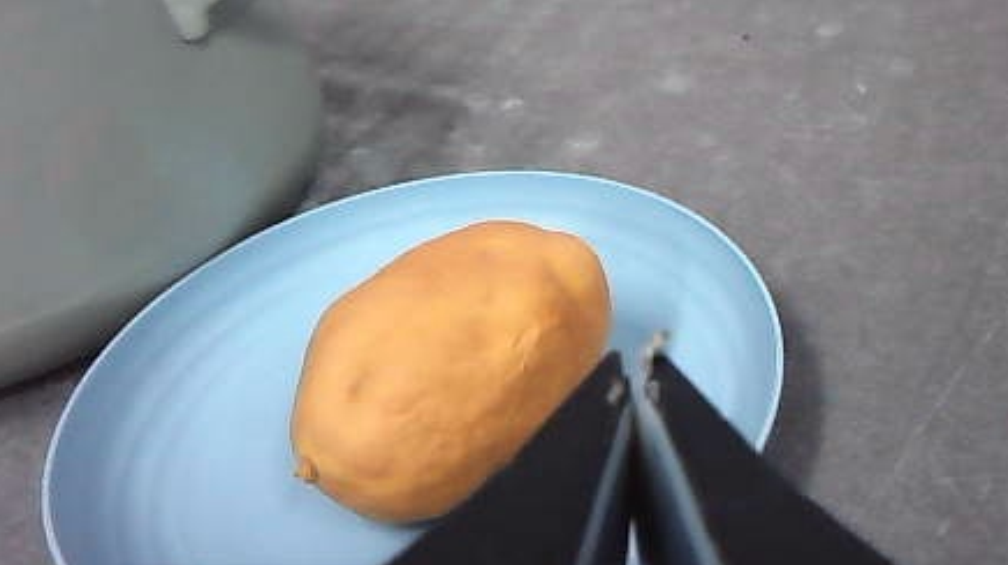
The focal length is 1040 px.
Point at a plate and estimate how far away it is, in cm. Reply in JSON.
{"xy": [170, 482], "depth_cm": 28.9}
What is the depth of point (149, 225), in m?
0.326
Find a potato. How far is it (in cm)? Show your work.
Location: (439, 364)
Endpoints: (323, 490), (555, 232)
Span in pixels = sqrt((555 - 323)^2 + (490 - 232)^2) = 347 px
Real span: about 8.8 cm
Depth = focal length * real span / span in pixels = 1040 * 8.8 / 347 = 26.4 cm
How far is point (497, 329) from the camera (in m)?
0.260
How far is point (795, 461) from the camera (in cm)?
28.2
